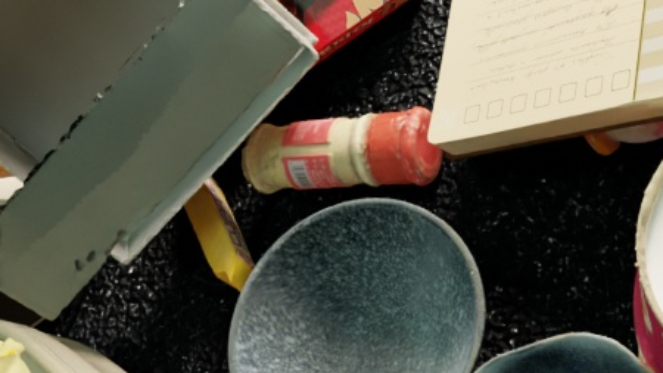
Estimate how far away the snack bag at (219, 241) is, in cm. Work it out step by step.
Endpoints: (198, 189), (242, 288)
Physical span ≈ 6.3 cm
Span in the image = √((242 - 198)² + (288 - 189)²) = 108 px
Focal length ≈ 1350 px
Distance from the camera = focal length × physical span / span in the image = 1350 × 6.3 / 108 = 78.8 cm
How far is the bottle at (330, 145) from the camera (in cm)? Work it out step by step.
Endpoints: (242, 163), (443, 153)
Physical span ≈ 11.1 cm
Span in the image = √((443 - 242)² + (163 - 153)²) = 201 px
Distance from the camera = focal length × physical span / span in the image = 1350 × 11.1 / 201 = 74.6 cm
